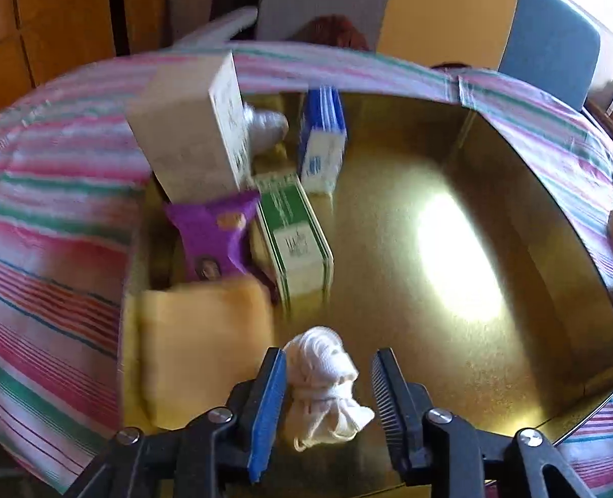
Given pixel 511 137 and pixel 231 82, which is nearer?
pixel 231 82

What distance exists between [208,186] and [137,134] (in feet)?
0.176

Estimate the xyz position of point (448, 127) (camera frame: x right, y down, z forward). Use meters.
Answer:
(0.136, -0.122, 0.266)

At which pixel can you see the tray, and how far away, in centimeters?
[499,351], 16.3 centimeters

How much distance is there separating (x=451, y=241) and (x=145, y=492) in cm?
22.9

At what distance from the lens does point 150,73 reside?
0.380 meters

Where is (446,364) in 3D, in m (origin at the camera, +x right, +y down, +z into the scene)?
(0.081, 0.066, 0.158)

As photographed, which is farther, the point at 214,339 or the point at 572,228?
the point at 572,228

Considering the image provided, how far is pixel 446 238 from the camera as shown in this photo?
8.43 inches

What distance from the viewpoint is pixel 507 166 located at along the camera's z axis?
226 millimetres

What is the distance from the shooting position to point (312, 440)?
0.109 metres

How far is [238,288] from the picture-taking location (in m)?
0.143

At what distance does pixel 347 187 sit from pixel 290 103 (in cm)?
8.7

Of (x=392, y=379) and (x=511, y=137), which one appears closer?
(x=392, y=379)

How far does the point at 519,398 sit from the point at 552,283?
3.90 inches

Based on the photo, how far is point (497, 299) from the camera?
0.609 feet

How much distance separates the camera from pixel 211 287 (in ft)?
0.468

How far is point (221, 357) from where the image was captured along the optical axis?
4.84 inches
